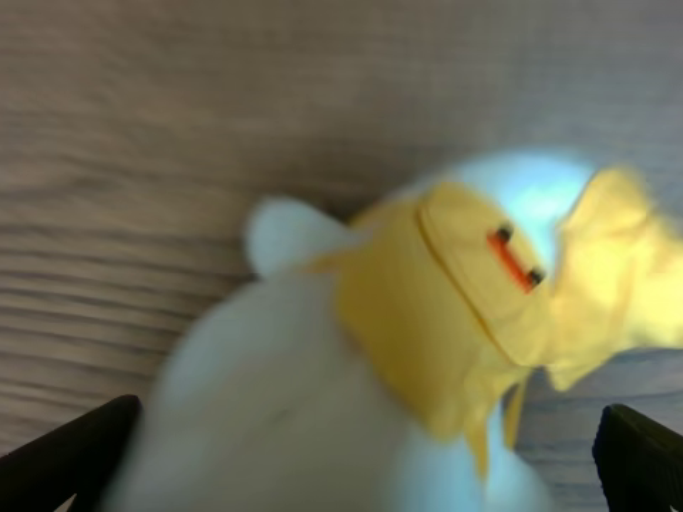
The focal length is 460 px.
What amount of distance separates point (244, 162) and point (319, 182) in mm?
25

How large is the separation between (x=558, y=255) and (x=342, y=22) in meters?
0.097

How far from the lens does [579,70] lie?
0.126 m

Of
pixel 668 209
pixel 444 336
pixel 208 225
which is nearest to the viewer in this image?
pixel 444 336

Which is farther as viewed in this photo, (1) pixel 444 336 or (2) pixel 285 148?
(2) pixel 285 148

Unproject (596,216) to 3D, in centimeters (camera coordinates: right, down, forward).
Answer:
(5.3, -0.8, 9.3)

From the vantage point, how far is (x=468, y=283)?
3.32 inches

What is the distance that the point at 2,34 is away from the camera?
0.532ft

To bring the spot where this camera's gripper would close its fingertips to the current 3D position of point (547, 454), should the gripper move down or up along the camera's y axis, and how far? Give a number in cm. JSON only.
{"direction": "down", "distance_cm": 2.3}

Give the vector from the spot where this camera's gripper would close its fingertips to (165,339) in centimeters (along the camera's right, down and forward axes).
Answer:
(-6.2, -0.7, 5.7)

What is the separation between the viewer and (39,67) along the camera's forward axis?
0.160 meters

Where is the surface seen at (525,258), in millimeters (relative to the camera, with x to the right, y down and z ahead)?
(36, 0, 87)

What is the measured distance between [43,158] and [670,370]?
0.205 meters

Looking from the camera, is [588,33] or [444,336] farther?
[588,33]

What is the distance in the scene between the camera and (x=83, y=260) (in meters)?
0.157

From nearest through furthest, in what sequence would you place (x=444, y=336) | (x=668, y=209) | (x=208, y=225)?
(x=444, y=336) < (x=668, y=209) < (x=208, y=225)

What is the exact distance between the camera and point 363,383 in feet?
0.264

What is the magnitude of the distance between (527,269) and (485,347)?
1.8 cm

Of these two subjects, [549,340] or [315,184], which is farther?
[315,184]

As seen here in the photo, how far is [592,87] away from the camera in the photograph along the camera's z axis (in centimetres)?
12.6

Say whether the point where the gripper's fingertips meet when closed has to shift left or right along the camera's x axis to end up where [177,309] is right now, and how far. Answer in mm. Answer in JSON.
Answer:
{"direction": "left", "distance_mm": 58}

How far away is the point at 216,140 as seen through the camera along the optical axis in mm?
148

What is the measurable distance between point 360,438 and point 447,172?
0.275 ft

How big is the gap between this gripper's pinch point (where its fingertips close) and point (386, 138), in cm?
8.1

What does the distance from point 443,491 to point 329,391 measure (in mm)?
25

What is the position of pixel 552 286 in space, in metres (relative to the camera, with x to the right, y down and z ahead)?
(0.041, 0.006, 0.087)

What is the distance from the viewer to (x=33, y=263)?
16.1cm
